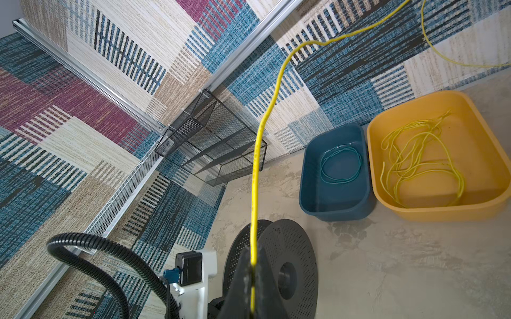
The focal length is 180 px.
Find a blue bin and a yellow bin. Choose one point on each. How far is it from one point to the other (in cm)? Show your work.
Blue bin: pixel (332, 202), depth ≈ 46.5 cm
Yellow bin: pixel (424, 196), depth ≈ 33.7 cm
Gap in the image plane ≈ 12.3 cm
Depth gap = 46.5 − 33.7 = 12.8 cm
Distance = √(gap in the image plane² + depth gap²) = √(12.3² + 12.8²) = 17.8 cm
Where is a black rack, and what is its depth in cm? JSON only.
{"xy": [221, 138], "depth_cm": 80.9}
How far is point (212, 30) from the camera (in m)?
0.480
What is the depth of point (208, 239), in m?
0.787
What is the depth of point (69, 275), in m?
0.550
